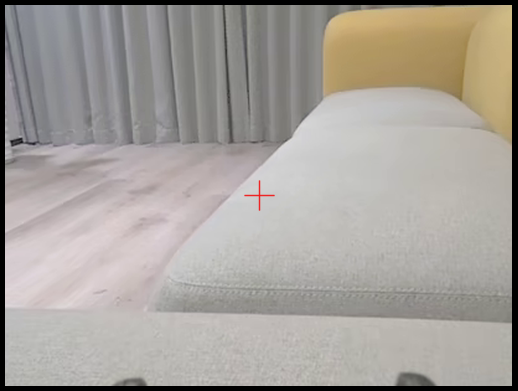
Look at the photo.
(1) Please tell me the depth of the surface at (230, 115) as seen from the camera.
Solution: 380 cm.
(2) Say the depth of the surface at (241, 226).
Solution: 77 cm.
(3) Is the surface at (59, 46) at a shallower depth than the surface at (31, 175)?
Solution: No.
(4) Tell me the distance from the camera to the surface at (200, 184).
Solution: 270 cm.
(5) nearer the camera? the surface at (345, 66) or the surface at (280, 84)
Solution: The surface at (345, 66).
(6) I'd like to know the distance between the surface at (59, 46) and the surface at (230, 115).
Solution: 110 cm.
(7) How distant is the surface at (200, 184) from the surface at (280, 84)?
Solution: 122 cm.
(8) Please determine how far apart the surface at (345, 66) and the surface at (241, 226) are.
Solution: 219 cm.
